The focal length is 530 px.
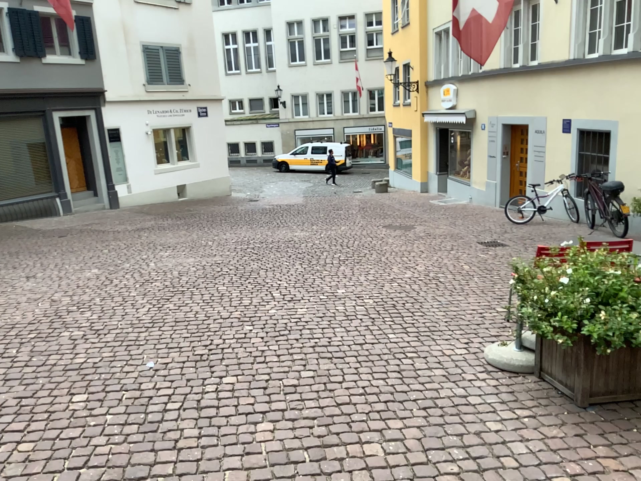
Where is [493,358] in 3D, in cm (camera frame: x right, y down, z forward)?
(129, 85, 383)

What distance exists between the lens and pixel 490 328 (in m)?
4.72

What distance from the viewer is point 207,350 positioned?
171 inches

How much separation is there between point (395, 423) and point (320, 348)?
1400 millimetres

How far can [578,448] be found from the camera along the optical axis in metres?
2.76

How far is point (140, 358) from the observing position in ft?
13.7

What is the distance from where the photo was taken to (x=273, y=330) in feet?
15.9

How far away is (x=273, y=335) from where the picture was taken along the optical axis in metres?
4.71

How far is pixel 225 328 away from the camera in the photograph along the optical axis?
4945mm

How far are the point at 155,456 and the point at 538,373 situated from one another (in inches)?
99.4

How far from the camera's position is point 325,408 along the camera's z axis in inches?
129

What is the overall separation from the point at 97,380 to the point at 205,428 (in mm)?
1143

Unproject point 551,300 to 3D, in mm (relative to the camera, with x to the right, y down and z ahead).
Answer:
(1408, 357, 3164)

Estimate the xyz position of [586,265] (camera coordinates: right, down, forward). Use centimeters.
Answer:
(160, 15, 313)

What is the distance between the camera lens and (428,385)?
3564 mm

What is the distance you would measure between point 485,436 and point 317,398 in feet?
3.46
